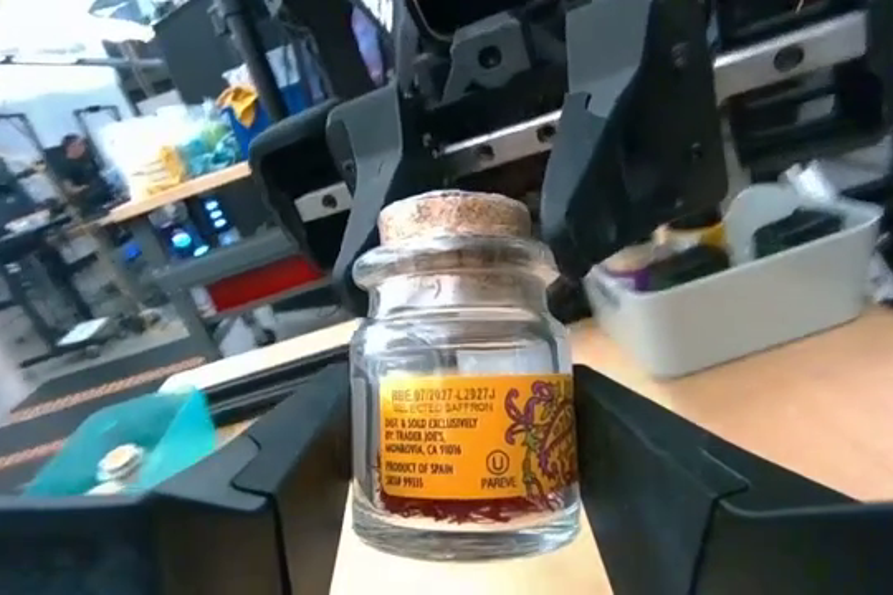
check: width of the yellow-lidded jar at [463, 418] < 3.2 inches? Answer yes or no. yes
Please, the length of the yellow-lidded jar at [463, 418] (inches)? 2.3 inches
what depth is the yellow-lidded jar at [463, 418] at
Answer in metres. 0.081 metres
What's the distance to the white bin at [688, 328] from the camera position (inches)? 15.6 inches
